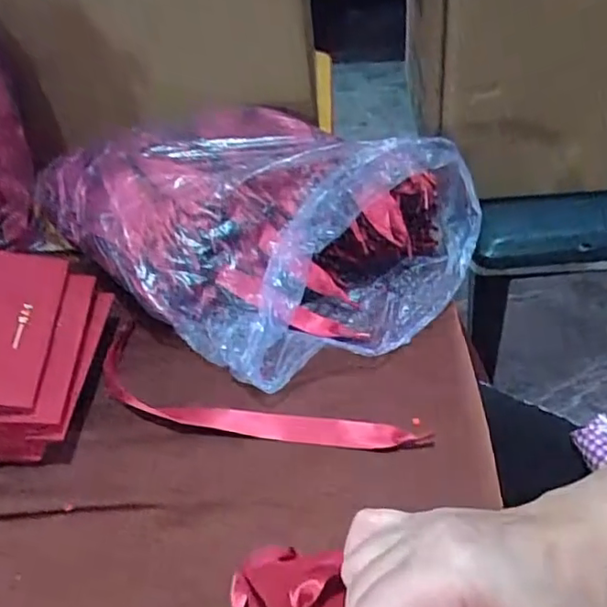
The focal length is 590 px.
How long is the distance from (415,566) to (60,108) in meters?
0.727

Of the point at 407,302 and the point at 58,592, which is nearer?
the point at 58,592

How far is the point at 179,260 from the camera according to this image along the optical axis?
1.577ft

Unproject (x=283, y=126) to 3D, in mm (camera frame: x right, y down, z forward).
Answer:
(-21, -185, 621)

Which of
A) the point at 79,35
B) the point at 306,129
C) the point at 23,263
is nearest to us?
the point at 23,263

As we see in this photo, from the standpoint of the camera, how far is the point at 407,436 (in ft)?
1.335

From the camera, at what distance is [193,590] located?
36.9cm

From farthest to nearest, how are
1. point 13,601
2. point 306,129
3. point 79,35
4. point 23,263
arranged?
point 79,35
point 306,129
point 23,263
point 13,601

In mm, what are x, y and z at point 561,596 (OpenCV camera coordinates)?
(97, 110, 223)

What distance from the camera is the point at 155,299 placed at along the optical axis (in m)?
0.483

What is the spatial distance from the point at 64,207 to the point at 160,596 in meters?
0.389

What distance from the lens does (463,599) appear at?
0.221m

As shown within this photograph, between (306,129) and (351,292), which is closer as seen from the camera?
(351,292)

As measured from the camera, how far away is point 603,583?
0.234 meters

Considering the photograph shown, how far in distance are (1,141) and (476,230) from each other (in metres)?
0.504

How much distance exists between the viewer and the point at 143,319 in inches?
20.19

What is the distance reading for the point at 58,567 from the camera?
0.378 meters

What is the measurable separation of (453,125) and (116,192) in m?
0.339

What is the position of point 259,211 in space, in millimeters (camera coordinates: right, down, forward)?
(-39, -81, 523)

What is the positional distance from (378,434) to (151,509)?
0.160m

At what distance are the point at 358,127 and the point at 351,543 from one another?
1.711m

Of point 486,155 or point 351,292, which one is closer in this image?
point 351,292

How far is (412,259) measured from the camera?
0.512 m
